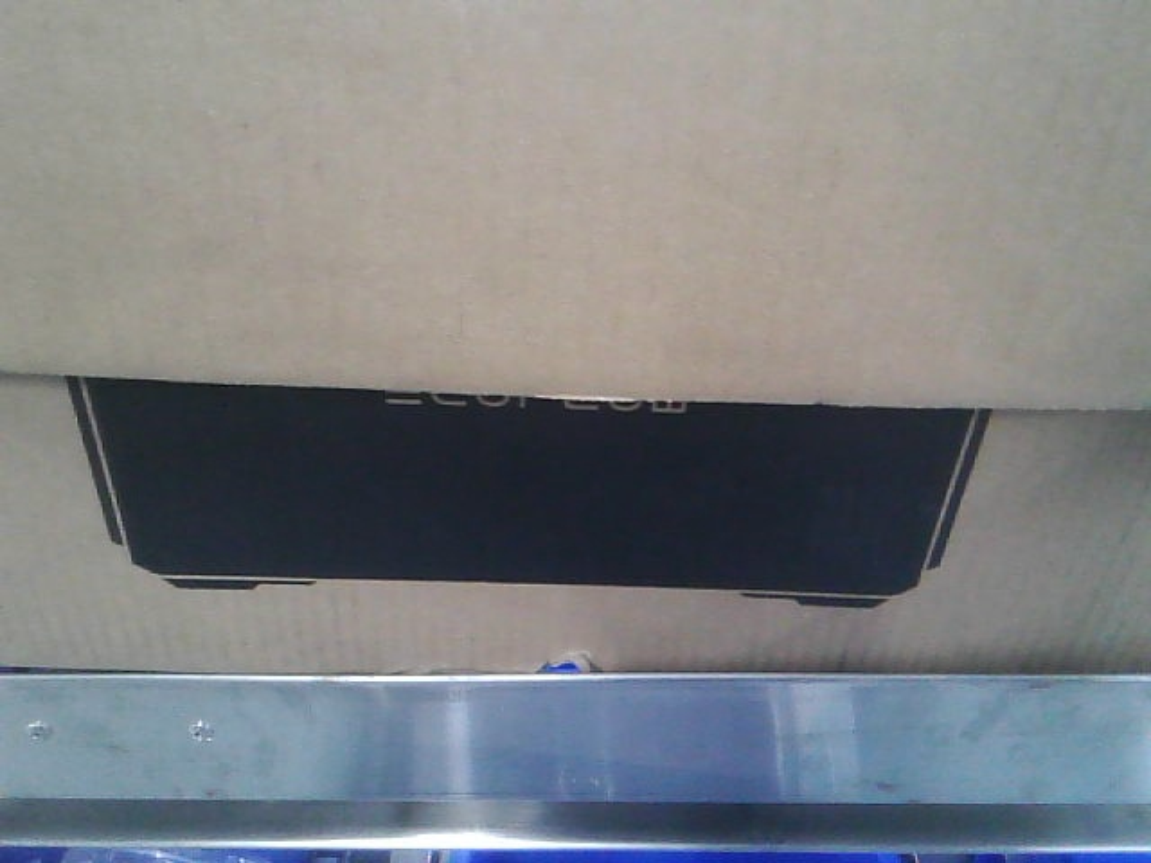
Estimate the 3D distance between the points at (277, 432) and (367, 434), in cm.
2.5
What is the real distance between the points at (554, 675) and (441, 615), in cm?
4.4
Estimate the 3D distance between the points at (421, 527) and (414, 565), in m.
0.015
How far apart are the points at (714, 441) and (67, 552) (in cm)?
19.8
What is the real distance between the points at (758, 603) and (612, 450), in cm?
7.5
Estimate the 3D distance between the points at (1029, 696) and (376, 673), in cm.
21.9
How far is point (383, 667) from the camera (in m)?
0.296
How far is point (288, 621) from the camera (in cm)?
28.5
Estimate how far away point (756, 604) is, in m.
0.284
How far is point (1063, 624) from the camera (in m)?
0.291
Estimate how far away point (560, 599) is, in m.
0.282
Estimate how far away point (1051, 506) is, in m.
0.265
